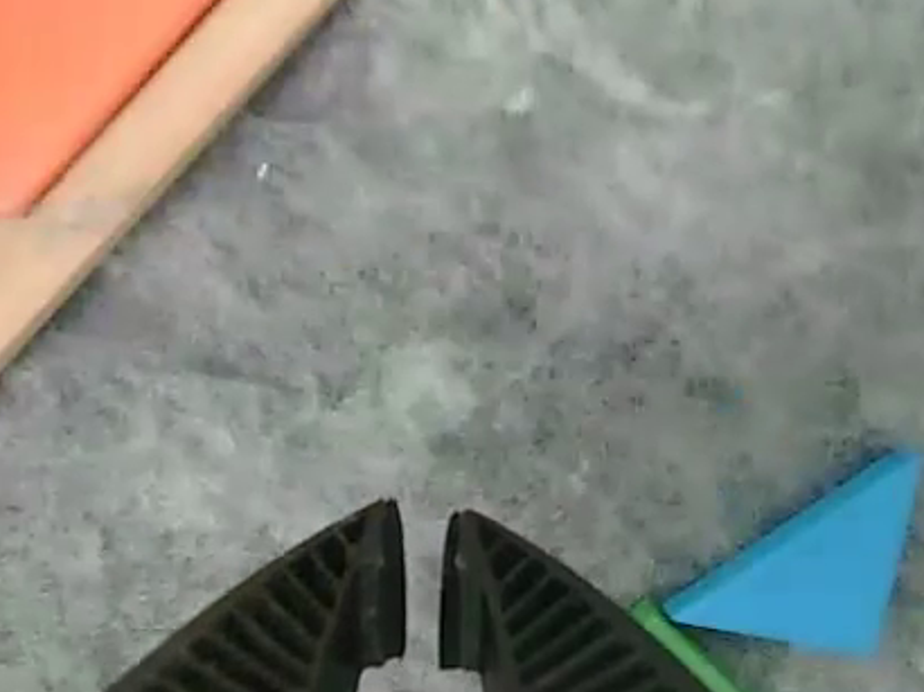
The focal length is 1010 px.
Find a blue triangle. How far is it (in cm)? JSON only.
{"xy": [812, 569], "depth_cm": 16.3}
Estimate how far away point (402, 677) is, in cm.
16.9
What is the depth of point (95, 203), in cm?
14.2
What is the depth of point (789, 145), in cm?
15.6
